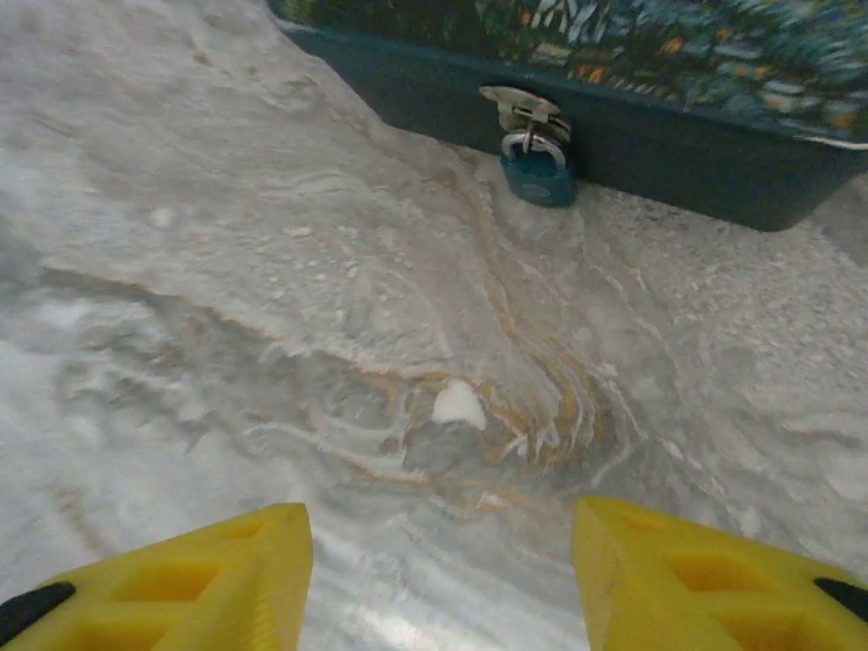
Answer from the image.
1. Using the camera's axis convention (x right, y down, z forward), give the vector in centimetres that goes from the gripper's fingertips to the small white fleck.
(0.8, -0.5, 11.2)
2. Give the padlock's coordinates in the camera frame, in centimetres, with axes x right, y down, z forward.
(3.4, -5.0, 17.6)
